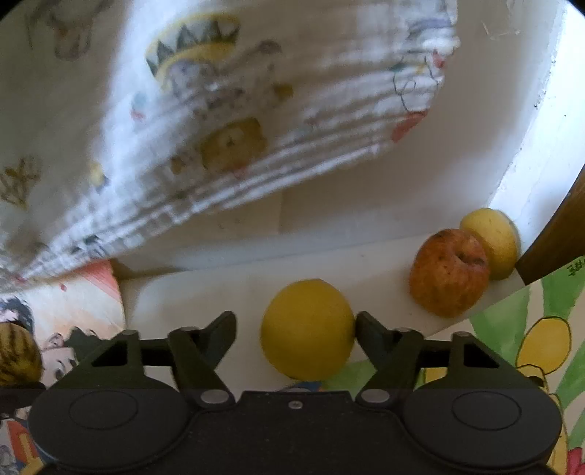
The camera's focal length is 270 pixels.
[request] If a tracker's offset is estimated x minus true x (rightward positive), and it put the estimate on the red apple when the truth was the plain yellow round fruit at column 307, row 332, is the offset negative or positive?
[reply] positive
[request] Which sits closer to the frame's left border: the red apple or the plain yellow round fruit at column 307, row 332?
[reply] the plain yellow round fruit
